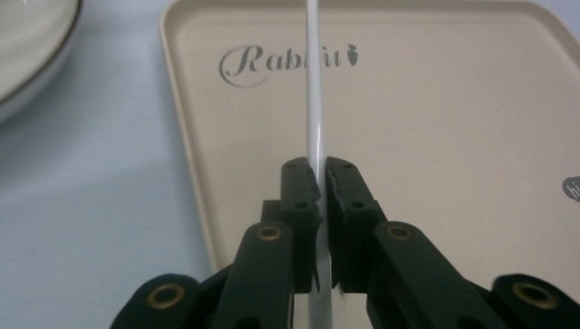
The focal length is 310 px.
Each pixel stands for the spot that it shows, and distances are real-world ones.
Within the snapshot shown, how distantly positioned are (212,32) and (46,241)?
0.466ft

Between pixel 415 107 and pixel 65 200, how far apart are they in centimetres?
20.9

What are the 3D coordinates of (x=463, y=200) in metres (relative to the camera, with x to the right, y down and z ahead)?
(0.108, 0.023, 0.192)

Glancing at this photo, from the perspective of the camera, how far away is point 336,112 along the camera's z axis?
193 mm

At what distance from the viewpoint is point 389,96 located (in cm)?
21.2

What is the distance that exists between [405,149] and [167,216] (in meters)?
0.144

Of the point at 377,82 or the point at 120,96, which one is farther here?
the point at 377,82

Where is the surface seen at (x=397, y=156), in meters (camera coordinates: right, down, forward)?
(0.067, -0.005, 0.192)

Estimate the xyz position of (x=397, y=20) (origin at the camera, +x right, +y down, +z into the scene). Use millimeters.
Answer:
(87, -116, 250)

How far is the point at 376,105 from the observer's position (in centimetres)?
20.5

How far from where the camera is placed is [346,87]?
8.03 inches

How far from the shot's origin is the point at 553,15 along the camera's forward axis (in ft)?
1.015

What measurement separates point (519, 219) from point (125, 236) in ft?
0.753

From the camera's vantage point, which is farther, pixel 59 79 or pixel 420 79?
pixel 420 79

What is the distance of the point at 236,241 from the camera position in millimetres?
144

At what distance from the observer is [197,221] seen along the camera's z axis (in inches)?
5.72

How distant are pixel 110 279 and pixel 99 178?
46 mm

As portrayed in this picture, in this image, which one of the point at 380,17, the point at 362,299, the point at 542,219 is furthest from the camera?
the point at 380,17

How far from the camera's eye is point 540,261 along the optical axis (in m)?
0.190

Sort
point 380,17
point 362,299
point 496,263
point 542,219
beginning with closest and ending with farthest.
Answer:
point 362,299 → point 496,263 → point 542,219 → point 380,17

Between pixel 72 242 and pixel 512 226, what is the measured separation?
0.241m

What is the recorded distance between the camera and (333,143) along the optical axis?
18.3 cm
